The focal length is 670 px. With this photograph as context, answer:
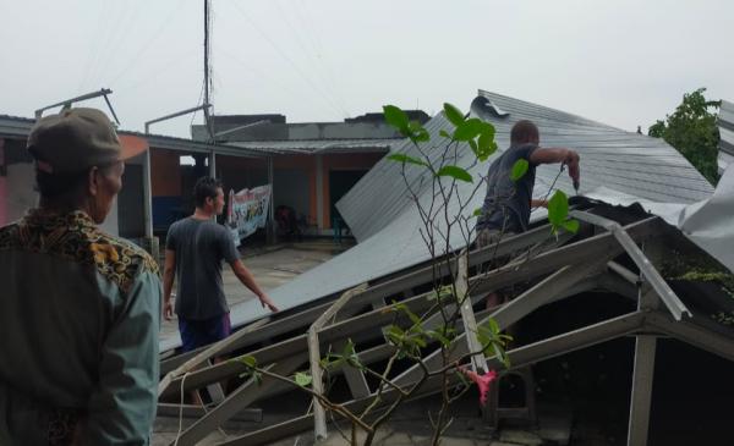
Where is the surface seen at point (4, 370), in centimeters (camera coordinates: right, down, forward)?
(-79, 32, 145)

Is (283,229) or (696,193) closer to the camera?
(696,193)

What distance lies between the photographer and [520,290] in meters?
4.09

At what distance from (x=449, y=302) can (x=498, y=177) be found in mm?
885

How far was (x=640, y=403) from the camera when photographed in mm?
2988

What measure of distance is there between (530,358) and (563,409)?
5.23ft

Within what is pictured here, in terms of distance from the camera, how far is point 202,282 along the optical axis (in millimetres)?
4078

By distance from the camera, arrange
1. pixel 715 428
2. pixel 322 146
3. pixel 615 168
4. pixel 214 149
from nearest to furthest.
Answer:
pixel 715 428 < pixel 615 168 < pixel 214 149 < pixel 322 146

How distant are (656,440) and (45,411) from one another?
3.52 m

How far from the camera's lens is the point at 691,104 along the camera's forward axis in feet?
36.4

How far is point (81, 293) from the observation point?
1.40m

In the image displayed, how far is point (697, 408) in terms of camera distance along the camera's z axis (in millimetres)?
4297

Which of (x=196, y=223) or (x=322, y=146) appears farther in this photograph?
(x=322, y=146)

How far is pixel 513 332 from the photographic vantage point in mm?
4473

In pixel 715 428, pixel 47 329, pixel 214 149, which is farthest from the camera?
pixel 214 149

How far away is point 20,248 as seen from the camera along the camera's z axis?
4.80 feet

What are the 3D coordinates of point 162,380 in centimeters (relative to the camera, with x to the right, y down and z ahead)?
(-103, 79, 334)

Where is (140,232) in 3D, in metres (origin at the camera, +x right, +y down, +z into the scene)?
(-4.74, 0.20, 13.89)

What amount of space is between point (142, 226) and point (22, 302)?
13168 mm

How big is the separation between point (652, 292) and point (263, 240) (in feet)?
53.8

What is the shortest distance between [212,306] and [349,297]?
34.5 inches

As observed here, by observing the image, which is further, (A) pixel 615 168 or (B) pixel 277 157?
(B) pixel 277 157

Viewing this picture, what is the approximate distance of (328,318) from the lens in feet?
11.4
